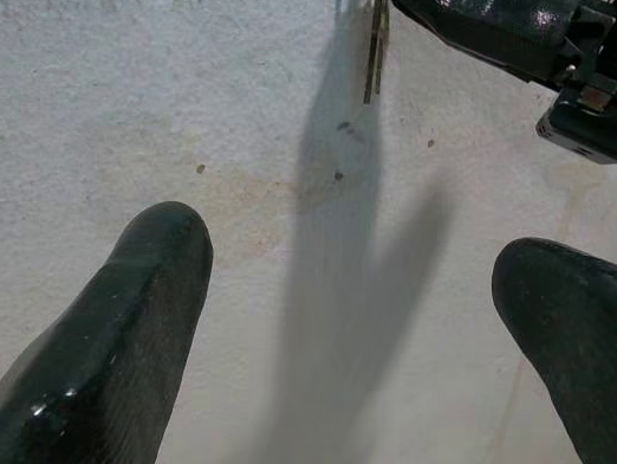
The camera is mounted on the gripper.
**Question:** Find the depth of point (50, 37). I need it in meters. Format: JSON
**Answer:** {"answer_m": 0.157}

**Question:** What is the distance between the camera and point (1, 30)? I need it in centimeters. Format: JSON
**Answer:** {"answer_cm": 15.2}

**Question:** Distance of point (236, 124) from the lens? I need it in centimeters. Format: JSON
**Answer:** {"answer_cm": 19.8}

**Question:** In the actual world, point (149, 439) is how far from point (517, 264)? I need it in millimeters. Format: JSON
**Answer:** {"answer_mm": 74}

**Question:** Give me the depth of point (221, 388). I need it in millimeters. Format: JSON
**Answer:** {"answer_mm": 276}

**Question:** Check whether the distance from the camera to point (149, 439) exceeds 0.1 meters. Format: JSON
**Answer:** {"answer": false}

